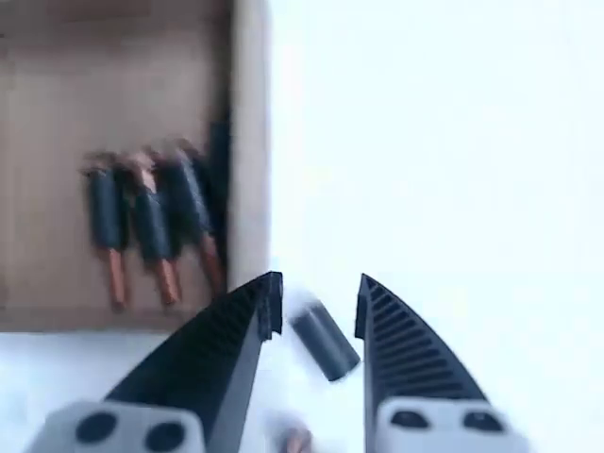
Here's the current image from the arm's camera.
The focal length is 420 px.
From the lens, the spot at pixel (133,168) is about 203 mm away.
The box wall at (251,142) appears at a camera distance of 180 mm.
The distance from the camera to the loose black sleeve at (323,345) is 188 mm.
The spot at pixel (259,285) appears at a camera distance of 132 mm.
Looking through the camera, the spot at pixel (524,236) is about 196 mm away.
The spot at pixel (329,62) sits 213 mm from the camera.
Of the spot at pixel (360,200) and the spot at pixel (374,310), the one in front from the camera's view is the spot at pixel (374,310).
